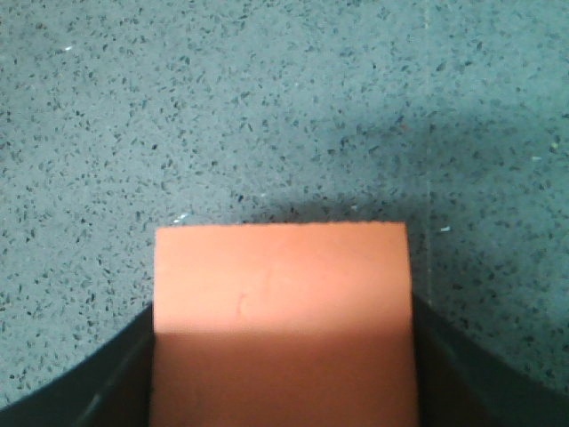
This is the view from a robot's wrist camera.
Query: The spot at (288, 280) and the spot at (473, 62): distance? In centimeters, please.
Result: Approximately 12.8cm.
Query: The spot at (489, 222) and the spot at (430, 295): distance? In centimeters, please.
Result: Approximately 3.4cm.
Query: The spot at (524, 103) and the spot at (348, 59): distance? In centimeters, please.
Result: Approximately 6.9cm.
Query: Tell me the distance from the camera to the spot at (307, 159). In centimeters, please.
Result: Approximately 17.2cm.
Query: Is the spot at (430, 295) less than 7cm out from the lens? (yes/no)
Result: No.
Query: The spot at (288, 280) and the spot at (524, 103): which one is nearer to the camera?
Result: The spot at (288, 280).
